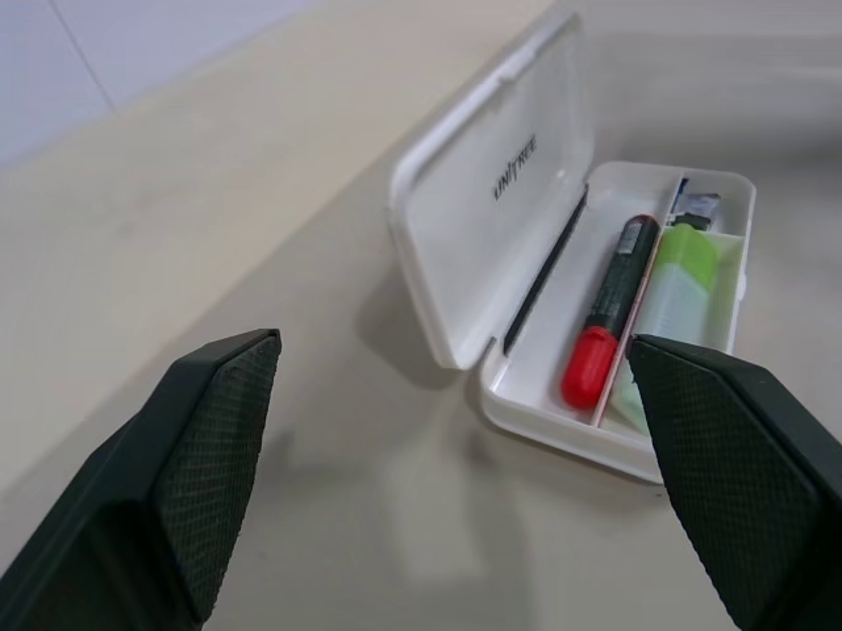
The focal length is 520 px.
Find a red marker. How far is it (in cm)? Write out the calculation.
Pixel: (583, 381)
Edge pixels: (593, 304), (626, 317)
Size in pixels = √((626 - 593)² + (317 - 304)²) = 35 px
True size ≈ 1.4 cm
Depth = focal length · true size / size in pixels = 520 · 1.4 / 35 = 20.8 cm
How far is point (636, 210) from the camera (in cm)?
28.9
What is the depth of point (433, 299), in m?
0.177
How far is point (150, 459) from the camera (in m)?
0.061
